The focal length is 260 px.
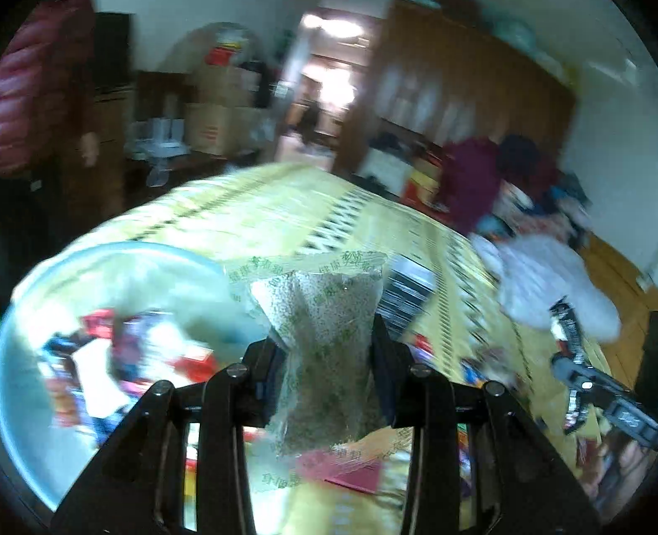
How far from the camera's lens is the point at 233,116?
53.98 inches

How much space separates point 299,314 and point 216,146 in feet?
5.312

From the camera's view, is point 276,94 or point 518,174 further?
point 276,94

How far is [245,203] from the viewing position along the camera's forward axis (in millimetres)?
735

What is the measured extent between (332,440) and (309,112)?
190.74 inches

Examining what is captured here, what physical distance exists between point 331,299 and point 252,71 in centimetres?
196.8

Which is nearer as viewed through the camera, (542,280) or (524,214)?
(542,280)

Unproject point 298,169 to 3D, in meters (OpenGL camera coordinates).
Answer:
(-0.150, 0.488, -1.212)

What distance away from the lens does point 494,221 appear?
5.120 ft

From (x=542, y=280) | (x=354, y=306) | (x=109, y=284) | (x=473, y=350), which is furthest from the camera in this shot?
(x=542, y=280)

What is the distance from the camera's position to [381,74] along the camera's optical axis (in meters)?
1.687

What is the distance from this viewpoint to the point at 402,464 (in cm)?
29.4

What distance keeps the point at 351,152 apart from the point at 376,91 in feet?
1.973

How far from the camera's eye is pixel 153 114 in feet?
3.502

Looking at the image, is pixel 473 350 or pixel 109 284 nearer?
pixel 109 284

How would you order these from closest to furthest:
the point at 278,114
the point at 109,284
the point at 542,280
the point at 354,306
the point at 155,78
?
the point at 354,306
the point at 109,284
the point at 542,280
the point at 155,78
the point at 278,114

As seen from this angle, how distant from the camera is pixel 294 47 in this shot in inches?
65.51

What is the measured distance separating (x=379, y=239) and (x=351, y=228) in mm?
107

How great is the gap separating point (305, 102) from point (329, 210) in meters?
4.097

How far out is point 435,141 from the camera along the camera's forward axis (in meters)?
1.833

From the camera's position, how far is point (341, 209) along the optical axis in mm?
964

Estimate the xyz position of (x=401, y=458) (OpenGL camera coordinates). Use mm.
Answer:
(112, -292, -305)

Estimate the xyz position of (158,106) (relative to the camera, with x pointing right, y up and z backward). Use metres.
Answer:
(-1.031, 0.972, -1.074)
